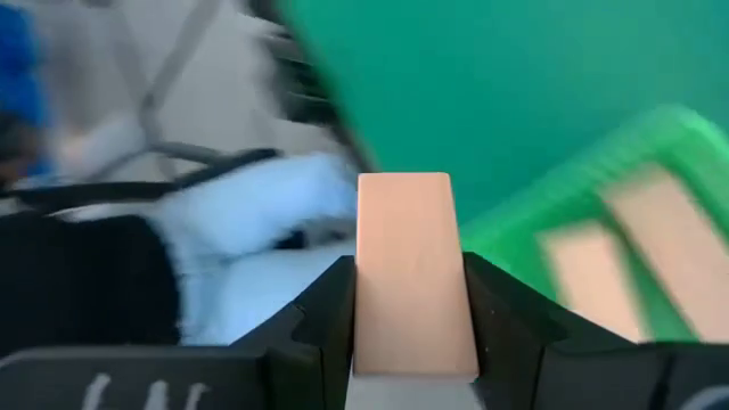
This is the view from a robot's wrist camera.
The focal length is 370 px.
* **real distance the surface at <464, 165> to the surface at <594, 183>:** 7.9 cm.
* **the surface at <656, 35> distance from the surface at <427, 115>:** 13.5 cm.
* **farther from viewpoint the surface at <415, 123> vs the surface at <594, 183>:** The surface at <415, 123>.
